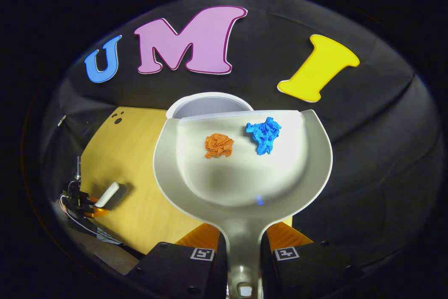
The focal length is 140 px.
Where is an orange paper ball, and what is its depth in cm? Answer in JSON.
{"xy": [219, 145], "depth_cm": 17.5}
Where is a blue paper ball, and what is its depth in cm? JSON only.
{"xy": [263, 135], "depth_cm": 16.9}
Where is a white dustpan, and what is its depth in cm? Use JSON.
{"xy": [241, 182], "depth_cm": 16.3}
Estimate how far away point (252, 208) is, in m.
0.143
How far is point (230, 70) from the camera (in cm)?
23.5
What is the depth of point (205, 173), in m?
0.169
